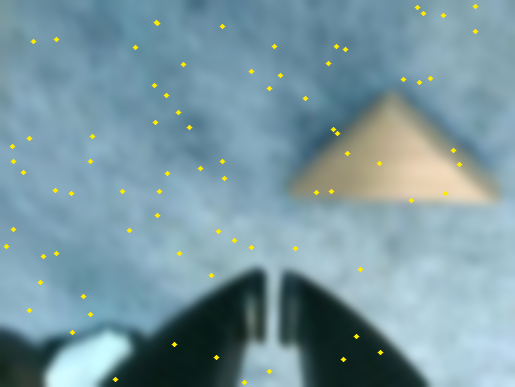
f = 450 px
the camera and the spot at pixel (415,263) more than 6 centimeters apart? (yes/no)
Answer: Yes
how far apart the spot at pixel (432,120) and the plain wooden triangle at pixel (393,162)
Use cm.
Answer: 1.2
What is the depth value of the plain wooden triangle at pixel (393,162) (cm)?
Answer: 9.6
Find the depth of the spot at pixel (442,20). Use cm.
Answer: 8.1
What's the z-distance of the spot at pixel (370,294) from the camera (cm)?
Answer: 13.9
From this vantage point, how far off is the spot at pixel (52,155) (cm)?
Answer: 13.6
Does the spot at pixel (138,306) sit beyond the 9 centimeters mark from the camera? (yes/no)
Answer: Yes
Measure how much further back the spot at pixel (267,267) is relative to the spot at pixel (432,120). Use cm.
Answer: 4.9
